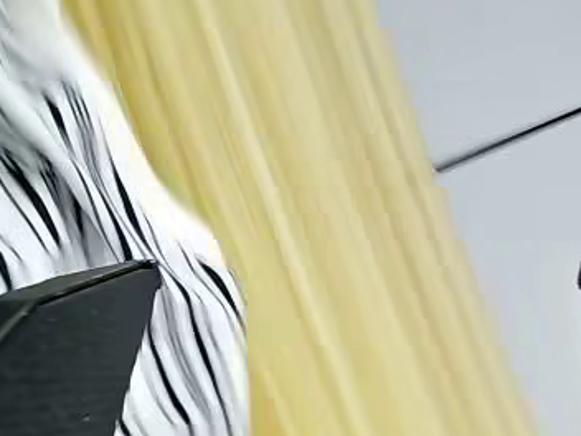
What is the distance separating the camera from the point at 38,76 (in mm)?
217

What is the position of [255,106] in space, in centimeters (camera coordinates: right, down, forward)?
(-2.3, -7.6, 35.7)

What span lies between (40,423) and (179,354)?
14.5cm

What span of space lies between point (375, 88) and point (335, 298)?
1.385 ft

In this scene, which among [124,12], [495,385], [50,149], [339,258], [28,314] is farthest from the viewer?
[495,385]

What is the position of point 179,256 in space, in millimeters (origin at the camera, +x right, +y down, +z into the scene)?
(-49, 18, 237)

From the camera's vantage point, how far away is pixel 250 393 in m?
0.238

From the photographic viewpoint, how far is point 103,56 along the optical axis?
0.252 metres

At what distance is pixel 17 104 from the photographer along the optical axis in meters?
0.203

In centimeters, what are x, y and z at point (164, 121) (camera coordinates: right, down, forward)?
(-6.2, -4.8, 27.0)

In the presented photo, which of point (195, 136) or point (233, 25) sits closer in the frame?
point (195, 136)

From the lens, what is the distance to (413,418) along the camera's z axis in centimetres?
36.6

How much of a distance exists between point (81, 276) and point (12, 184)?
117 millimetres

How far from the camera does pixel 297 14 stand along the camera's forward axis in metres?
0.501

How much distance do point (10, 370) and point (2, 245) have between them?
0.401 feet

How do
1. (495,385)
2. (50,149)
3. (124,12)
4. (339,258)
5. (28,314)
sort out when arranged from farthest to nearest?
1. (495,385)
2. (339,258)
3. (124,12)
4. (50,149)
5. (28,314)

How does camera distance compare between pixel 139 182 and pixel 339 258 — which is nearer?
pixel 139 182

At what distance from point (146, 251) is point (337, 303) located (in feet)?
0.524

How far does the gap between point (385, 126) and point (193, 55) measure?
0.384 meters

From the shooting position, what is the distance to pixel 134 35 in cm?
27.7

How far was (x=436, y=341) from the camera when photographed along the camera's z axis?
1.598ft

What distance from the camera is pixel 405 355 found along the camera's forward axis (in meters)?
0.402

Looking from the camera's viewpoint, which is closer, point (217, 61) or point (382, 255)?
point (217, 61)
